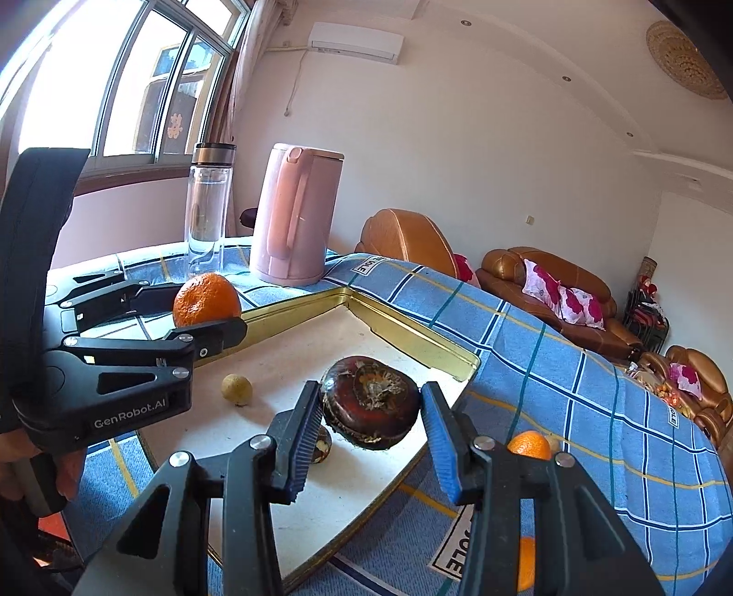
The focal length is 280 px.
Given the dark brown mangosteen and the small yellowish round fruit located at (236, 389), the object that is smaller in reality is the small yellowish round fruit.
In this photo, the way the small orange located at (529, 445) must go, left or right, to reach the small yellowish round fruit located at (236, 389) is left.
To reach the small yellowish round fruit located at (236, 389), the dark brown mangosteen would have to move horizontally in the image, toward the left.
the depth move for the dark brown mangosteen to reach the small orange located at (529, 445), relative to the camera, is farther
